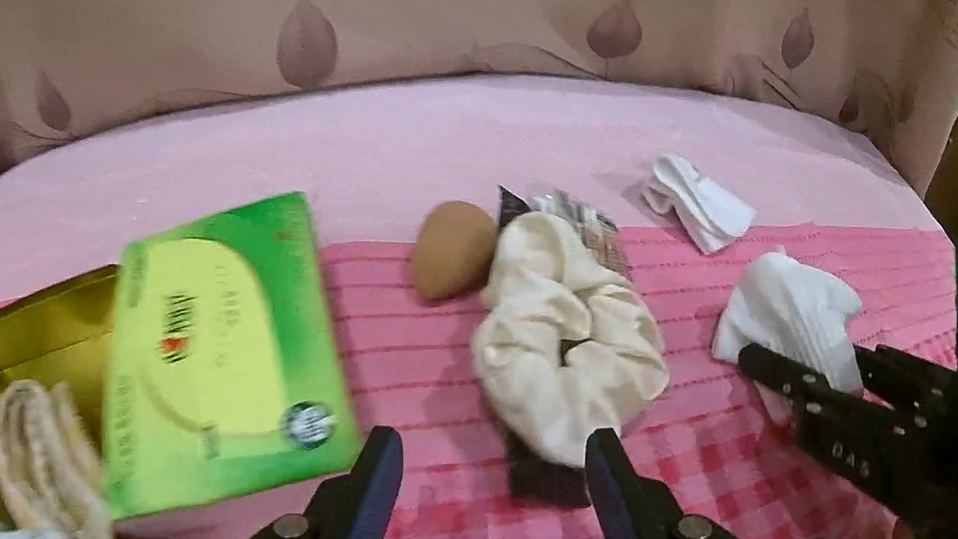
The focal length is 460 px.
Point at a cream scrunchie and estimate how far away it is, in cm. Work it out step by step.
Pixel: (548, 290)
Edge pixels: (491, 272), (629, 419)
Apparent span = sqrt((629 - 491)**2 + (419 - 272)**2) = 202 px
Physical span ~ 8.0 cm
Depth = focal length * physical span / apparent span = 460 * 8.0 / 202 = 18.2 cm
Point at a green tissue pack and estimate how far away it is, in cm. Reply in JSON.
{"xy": [225, 385], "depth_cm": 13.2}
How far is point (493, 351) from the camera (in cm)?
16.3
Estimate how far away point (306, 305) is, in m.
0.16
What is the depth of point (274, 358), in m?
0.14
